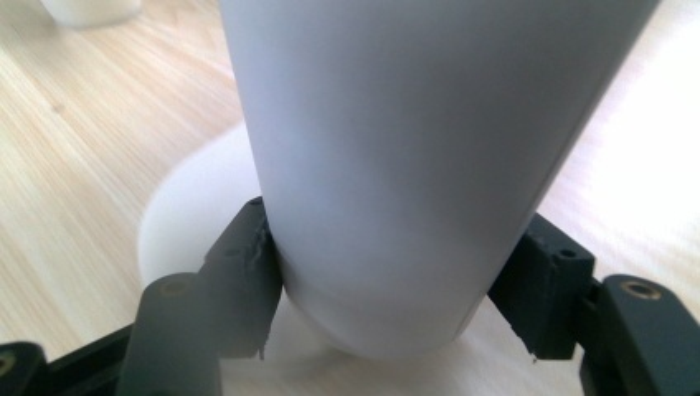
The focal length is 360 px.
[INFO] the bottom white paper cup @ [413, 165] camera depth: 1.8in.
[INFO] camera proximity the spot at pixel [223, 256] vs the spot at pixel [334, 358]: The spot at pixel [223, 256].
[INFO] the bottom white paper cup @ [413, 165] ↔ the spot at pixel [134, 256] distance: 5.0in.
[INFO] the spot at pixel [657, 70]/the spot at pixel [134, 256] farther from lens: The spot at pixel [657, 70].
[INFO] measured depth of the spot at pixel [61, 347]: 4.3in.
